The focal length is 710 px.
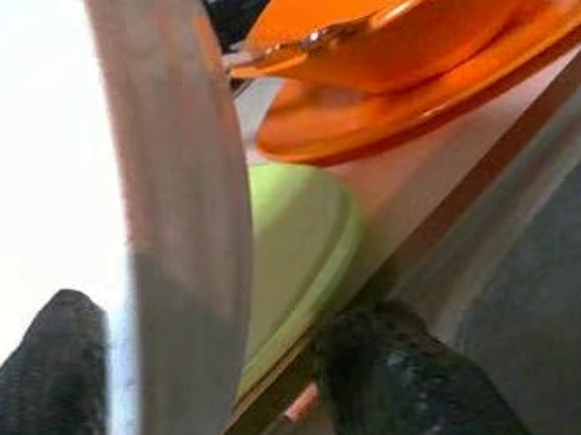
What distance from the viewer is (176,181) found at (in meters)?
0.077

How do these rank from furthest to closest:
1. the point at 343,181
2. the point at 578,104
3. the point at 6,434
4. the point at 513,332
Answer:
the point at 343,181
the point at 578,104
the point at 513,332
the point at 6,434

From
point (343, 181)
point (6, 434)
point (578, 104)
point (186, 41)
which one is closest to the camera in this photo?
point (6, 434)

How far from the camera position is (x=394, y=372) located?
0.080 m

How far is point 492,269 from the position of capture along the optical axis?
237 mm

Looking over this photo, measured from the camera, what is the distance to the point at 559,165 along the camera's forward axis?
0.261 meters

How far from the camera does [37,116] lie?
0.492 ft

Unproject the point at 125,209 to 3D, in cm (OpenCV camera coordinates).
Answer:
(-1.6, -0.1, 6.8)

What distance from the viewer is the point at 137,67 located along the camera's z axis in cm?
7.3

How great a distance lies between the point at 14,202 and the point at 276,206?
184mm

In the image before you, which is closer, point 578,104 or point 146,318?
point 146,318

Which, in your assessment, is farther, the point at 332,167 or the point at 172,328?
the point at 332,167

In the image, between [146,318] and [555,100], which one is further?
[555,100]

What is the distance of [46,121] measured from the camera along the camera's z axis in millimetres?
148

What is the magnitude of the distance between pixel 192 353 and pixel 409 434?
0.025 m

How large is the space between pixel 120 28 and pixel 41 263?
98 mm

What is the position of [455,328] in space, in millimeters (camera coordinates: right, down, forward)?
(50, 35, 224)

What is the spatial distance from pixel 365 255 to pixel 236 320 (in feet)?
0.614

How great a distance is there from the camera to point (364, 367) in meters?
0.085

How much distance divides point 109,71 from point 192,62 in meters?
0.019

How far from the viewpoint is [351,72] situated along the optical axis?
348mm

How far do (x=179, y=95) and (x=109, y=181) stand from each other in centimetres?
1.7

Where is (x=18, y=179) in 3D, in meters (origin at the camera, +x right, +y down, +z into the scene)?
(-0.063, -0.009, 0.156)
